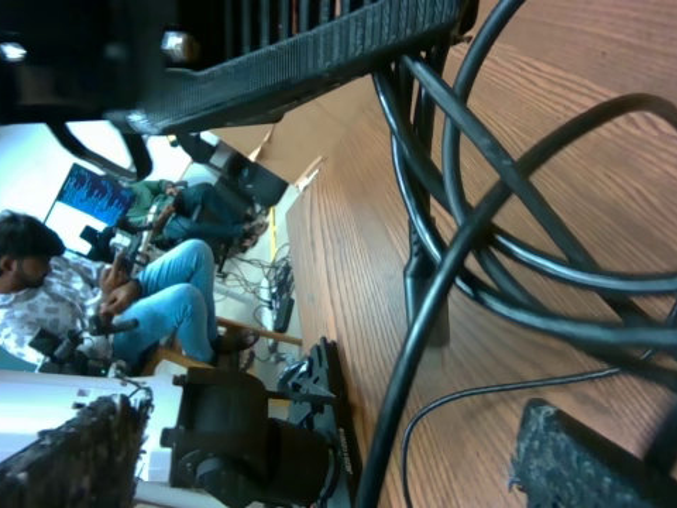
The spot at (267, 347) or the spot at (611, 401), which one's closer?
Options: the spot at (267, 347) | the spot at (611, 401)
the spot at (611, 401)
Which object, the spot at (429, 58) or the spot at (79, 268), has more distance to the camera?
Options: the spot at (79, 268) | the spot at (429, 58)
the spot at (79, 268)
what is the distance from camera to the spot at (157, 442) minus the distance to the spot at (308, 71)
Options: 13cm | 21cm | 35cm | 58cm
21cm
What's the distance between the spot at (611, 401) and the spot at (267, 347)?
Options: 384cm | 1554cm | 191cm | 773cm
191cm
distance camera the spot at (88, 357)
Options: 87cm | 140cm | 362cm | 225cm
140cm
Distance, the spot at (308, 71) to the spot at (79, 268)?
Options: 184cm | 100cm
184cm
